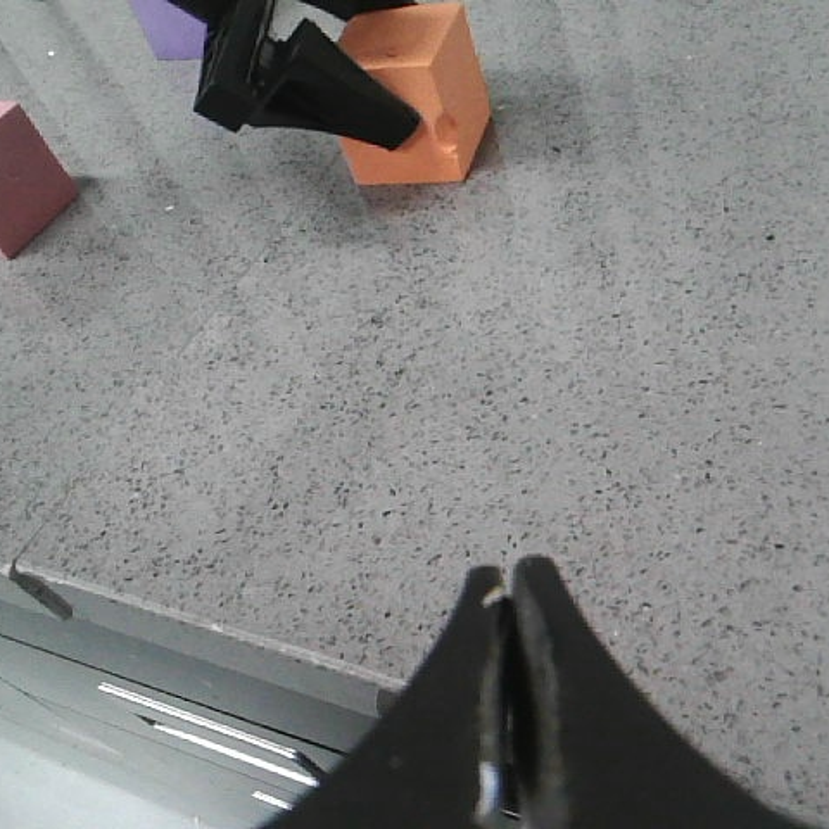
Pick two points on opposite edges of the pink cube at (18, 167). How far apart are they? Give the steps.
Real size ≈ 7.5 cm
Edge pixels: (18, 107), (18, 251)
Size in pixels = 251 - 107 = 144 px
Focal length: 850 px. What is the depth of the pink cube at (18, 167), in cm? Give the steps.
Distance from the camera = focal length * real size / size in pixels = 850 * 7.5 / 144 = 44.3 cm
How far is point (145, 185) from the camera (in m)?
0.490
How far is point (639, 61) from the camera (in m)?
0.466
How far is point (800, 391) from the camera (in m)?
0.296
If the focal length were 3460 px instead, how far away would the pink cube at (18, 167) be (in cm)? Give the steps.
Distance from the camera = focal length * real size / size in pixels = 3460 * 7.5 / 144 = 180.2 cm
